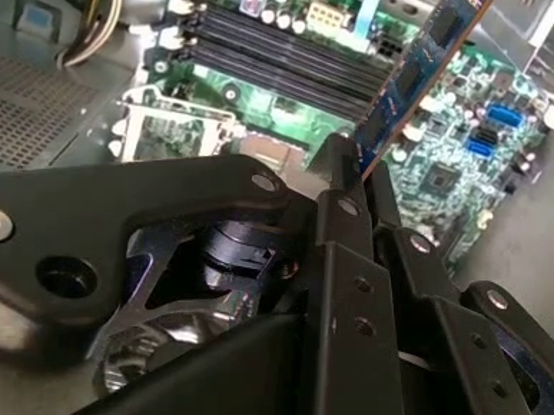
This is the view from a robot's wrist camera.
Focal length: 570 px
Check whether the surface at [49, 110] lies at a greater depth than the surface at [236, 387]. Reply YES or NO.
YES
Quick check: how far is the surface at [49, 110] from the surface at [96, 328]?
24.3 centimetres
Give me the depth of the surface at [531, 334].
10.7 centimetres
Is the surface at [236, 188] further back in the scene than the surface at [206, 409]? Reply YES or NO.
YES
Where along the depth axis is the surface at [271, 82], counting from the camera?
33.7 centimetres
